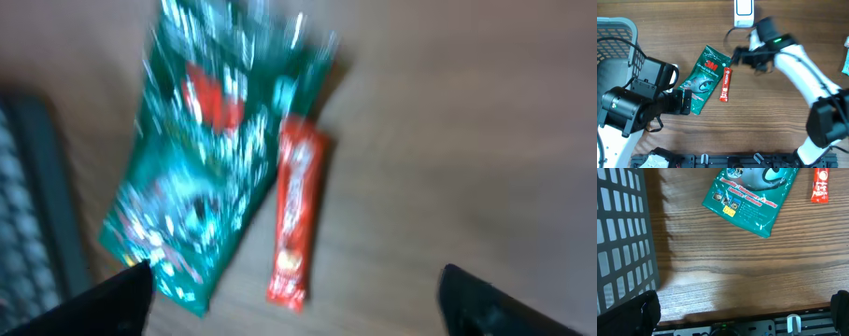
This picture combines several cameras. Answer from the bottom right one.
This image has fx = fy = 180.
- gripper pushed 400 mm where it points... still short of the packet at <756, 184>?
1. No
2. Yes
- 1
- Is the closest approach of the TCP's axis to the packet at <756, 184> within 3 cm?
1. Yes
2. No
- 1
